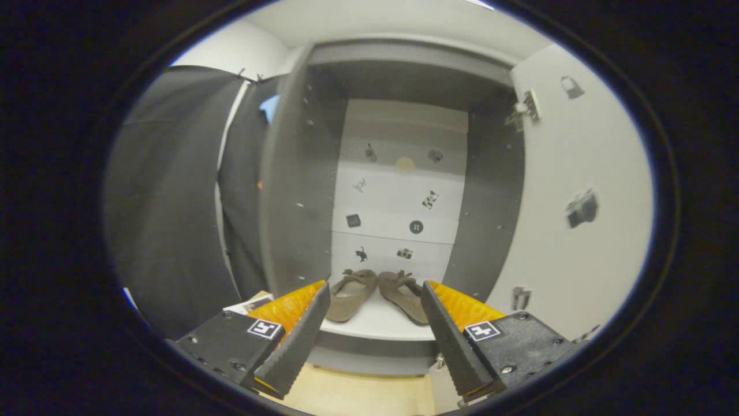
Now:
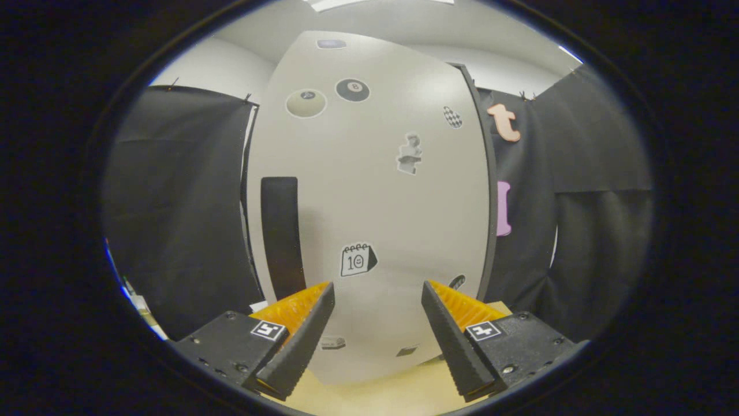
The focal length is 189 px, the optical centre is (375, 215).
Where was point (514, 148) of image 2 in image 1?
hidden
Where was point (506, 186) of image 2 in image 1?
hidden
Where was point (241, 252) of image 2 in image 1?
[216, 242]
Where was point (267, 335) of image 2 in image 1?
on the gripper
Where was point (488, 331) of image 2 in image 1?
on the gripper
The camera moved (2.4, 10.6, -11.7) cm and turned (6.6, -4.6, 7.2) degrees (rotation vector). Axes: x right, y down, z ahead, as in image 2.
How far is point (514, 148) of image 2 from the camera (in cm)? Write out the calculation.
In image 1: hidden, so can't triangulate
Depth ≈ 73.9 cm
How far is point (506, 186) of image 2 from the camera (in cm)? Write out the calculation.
In image 1: hidden, so can't triangulate
Depth ≈ 76.9 cm
